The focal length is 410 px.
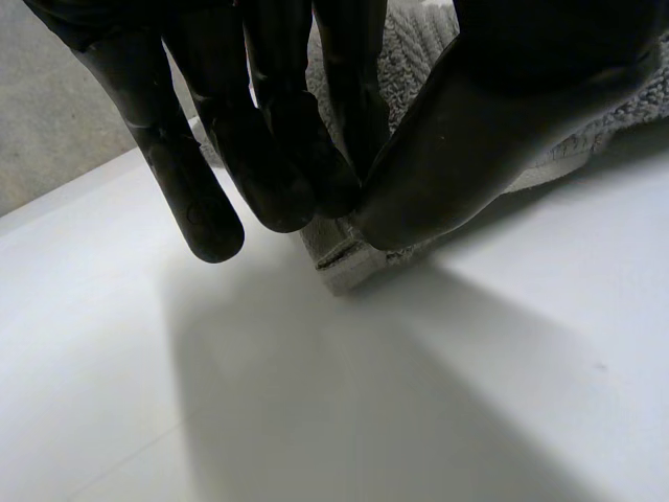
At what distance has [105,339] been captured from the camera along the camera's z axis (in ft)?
0.559

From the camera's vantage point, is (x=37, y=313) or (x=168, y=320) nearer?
(x=168, y=320)

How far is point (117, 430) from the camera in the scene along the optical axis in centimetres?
12.7

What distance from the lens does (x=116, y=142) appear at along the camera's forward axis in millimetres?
556

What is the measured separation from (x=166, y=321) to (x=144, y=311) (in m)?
0.019

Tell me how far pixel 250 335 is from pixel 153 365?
0.038 m

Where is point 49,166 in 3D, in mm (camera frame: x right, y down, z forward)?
(-374, -115, 532)

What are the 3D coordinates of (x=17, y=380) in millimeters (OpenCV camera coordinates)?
(-132, 52, 169)

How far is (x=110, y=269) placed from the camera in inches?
8.90

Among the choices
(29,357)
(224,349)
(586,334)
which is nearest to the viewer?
(586,334)

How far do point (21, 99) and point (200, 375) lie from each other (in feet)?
1.785

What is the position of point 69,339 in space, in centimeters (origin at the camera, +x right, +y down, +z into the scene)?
(-11.8, 3.8, 18.0)

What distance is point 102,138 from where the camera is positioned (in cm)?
54.7

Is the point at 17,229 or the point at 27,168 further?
the point at 27,168

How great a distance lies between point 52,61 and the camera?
1.623 ft

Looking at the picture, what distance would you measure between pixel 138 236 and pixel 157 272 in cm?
6.2

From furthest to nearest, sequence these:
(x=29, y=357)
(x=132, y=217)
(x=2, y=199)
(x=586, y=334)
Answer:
(x=2, y=199), (x=132, y=217), (x=29, y=357), (x=586, y=334)

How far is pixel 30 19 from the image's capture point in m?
0.473

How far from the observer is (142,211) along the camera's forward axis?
0.291 m

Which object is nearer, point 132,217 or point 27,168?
point 132,217

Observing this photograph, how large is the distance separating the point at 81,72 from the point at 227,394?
55.3 cm

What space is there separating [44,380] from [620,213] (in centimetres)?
21.9

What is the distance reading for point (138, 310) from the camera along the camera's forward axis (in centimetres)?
17.9
